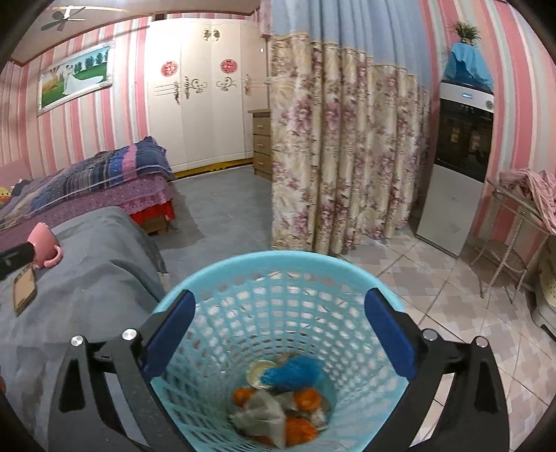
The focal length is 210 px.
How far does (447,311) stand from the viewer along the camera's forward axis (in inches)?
26.71

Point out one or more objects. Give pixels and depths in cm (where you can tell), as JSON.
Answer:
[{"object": "wire rack", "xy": [514, 236]}, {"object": "basket", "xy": [278, 259], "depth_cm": 26.4}, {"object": "floral curtain", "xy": [348, 156], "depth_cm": 77.1}, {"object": "beige cloth", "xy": [264, 414]}, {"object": "tall appliance", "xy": [462, 167]}, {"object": "blue scrubber", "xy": [295, 372], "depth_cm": 26.9}]

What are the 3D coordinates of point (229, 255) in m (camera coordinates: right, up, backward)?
(-0.260, -0.143, -1.103)

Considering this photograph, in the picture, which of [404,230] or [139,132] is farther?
[139,132]

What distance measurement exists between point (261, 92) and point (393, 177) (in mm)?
2336

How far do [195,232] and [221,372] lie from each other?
114.2 centimetres

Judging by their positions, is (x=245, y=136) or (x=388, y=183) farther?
(x=245, y=136)

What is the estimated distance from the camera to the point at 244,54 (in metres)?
2.084

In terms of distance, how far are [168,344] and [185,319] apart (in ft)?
0.068

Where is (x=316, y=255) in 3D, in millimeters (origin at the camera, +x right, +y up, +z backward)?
(46, -33, -259)

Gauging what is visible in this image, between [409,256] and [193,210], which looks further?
[193,210]

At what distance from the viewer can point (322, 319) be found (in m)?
0.282

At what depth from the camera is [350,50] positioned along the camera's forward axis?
55.8cm

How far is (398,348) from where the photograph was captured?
68 mm

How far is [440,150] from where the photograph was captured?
0.907 meters

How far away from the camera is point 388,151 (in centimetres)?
85.6

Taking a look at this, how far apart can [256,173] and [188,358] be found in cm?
229.9

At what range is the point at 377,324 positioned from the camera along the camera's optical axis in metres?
0.090
